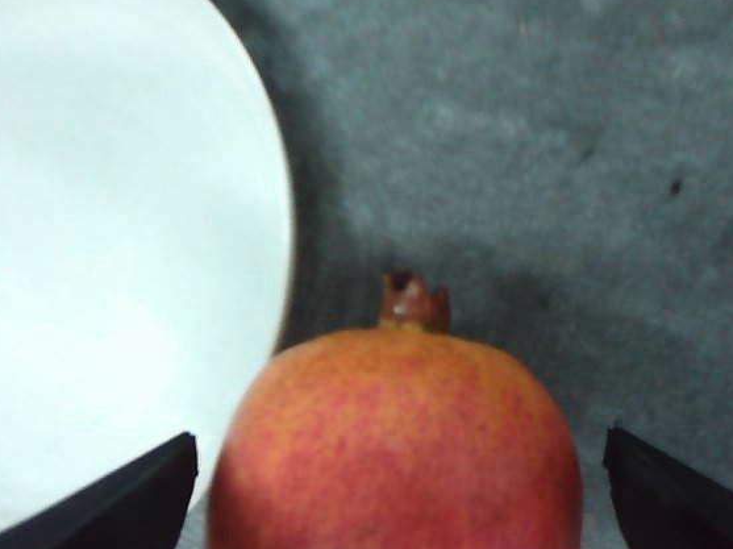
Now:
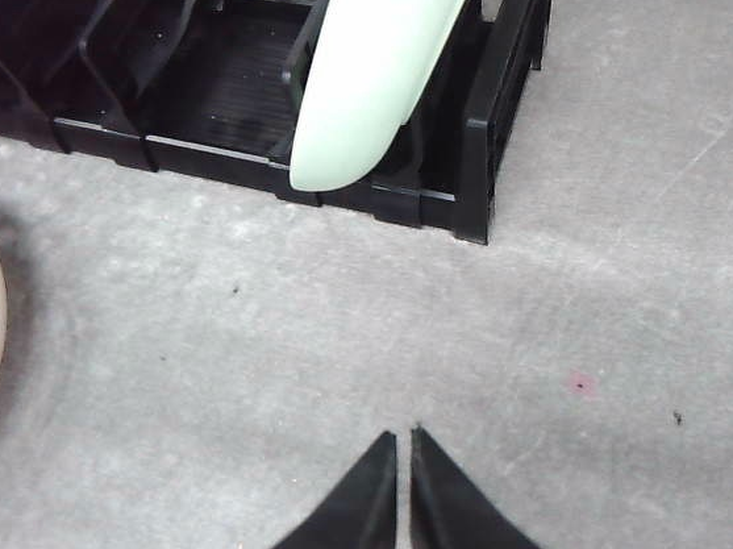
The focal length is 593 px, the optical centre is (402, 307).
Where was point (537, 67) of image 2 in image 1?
out of view
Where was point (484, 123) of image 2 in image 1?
out of view
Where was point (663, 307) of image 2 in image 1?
out of view
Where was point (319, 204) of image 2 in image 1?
out of view
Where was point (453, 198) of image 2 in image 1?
out of view
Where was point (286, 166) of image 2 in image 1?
out of view
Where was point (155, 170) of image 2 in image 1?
out of view
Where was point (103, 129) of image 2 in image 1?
out of view
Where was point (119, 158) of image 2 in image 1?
out of view
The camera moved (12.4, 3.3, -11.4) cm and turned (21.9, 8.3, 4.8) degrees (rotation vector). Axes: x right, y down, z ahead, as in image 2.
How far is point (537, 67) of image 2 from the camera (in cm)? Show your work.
Same point in image 1: out of view, so can't triangulate
Estimated depth: about 30.6 cm
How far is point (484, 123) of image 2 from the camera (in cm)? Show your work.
Same point in image 1: out of view, so can't triangulate
Estimated depth: about 20.2 cm
